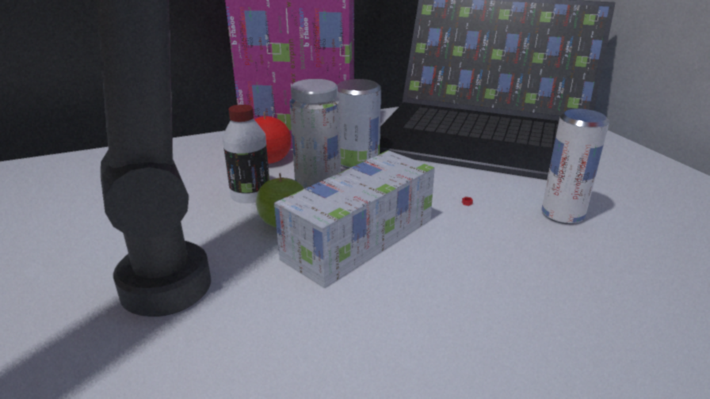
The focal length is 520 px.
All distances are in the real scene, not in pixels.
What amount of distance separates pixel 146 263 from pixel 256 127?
242 millimetres

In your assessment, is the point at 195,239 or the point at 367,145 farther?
the point at 367,145

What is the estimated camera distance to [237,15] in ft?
2.46

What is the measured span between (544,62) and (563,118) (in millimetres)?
379

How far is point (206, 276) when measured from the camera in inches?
20.40

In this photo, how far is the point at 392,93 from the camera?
47.42 inches

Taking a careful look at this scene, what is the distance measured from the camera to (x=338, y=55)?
0.76m

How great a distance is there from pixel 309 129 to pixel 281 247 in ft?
0.51

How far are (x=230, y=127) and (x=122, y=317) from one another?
26.7 centimetres

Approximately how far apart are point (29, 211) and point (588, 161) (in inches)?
27.50

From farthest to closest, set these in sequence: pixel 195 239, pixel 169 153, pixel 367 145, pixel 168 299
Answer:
pixel 367 145 > pixel 195 239 > pixel 168 299 > pixel 169 153

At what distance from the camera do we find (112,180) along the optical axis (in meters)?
0.43

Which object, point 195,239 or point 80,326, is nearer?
point 80,326

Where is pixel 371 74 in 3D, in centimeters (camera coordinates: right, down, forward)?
(3.7, -28.1, 116.3)

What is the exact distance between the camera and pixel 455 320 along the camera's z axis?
1.612ft

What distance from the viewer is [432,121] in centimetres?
91.8

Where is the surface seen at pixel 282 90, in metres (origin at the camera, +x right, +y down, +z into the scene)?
(-0.112, -0.169, 0.799)

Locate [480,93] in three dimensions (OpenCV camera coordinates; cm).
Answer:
(23.5, -19.8, 96.5)

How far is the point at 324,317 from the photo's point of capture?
1.626 feet

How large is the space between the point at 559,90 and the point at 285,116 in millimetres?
489

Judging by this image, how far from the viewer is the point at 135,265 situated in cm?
49.0

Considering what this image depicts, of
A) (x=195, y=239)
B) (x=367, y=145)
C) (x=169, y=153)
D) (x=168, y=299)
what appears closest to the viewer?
(x=169, y=153)
